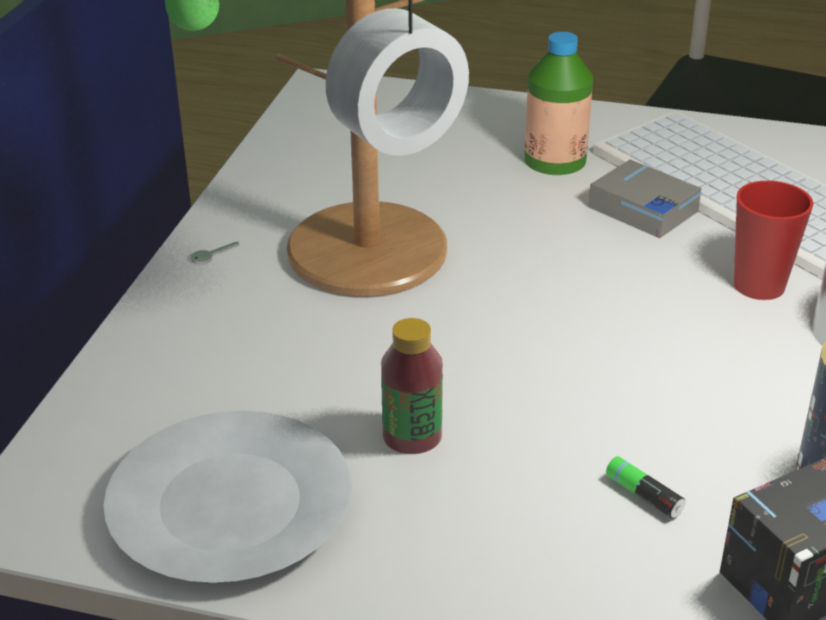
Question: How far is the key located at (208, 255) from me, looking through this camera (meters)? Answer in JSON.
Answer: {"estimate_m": 1.304}

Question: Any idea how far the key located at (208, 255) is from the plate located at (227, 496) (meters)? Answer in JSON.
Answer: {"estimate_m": 0.346}

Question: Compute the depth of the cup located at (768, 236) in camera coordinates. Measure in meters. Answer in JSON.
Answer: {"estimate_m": 1.195}

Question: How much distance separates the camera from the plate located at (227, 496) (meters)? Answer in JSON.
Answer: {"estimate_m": 1.027}

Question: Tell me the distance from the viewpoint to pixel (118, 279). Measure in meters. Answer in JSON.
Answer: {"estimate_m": 1.651}

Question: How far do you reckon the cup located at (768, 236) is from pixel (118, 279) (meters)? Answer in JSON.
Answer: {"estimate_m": 0.826}

